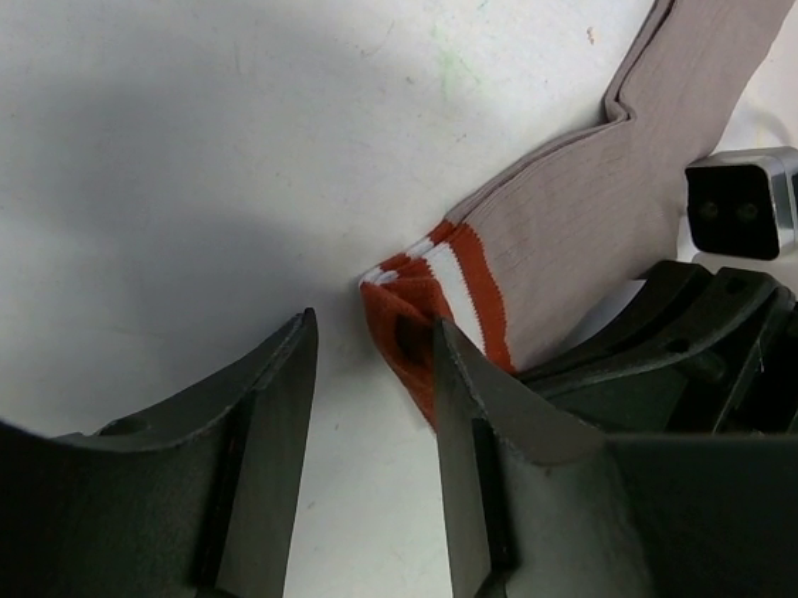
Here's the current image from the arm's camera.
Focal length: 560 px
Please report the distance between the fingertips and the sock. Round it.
~0.11 meters
